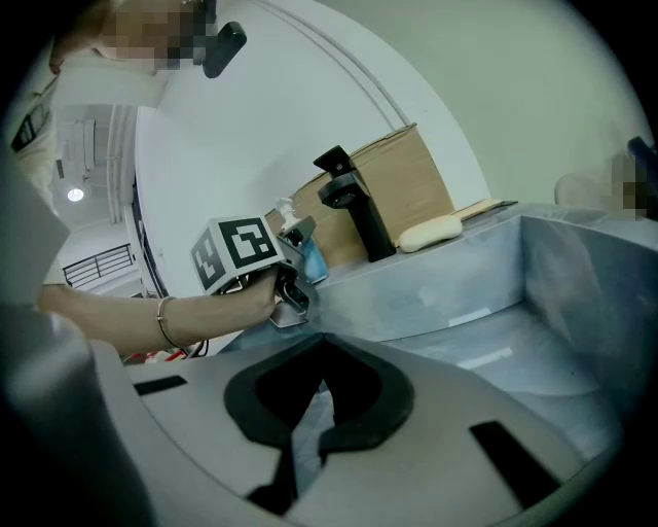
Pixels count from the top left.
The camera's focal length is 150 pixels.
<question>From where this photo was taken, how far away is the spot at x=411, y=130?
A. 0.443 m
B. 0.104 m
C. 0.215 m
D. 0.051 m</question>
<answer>C. 0.215 m</answer>
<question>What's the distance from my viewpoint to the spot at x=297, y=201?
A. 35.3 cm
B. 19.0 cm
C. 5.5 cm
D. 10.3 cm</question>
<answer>A. 35.3 cm</answer>
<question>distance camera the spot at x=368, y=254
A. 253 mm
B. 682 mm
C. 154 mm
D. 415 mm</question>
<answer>A. 253 mm</answer>
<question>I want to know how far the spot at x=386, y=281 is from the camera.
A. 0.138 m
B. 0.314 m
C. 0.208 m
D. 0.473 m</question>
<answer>C. 0.208 m</answer>
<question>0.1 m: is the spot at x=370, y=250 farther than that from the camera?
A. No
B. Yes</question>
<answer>B. Yes</answer>
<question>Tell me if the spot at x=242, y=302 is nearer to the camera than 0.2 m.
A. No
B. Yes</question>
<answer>B. Yes</answer>
